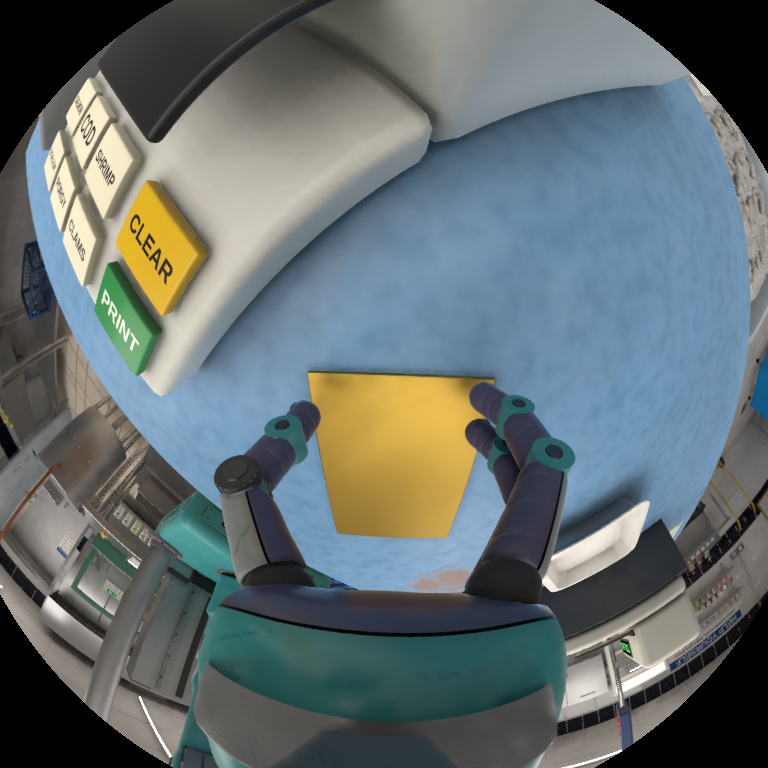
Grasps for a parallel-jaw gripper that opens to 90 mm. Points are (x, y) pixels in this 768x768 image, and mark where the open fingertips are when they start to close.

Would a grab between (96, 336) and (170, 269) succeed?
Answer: No

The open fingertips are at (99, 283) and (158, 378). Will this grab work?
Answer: Yes

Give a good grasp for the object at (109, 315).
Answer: [[111, 240], [157, 390]]

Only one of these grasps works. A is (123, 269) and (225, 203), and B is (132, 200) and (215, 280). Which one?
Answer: B

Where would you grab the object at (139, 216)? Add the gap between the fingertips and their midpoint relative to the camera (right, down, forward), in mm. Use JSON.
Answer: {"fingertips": [[122, 218], [214, 292]], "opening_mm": 73, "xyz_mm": [-90, -54, 69]}

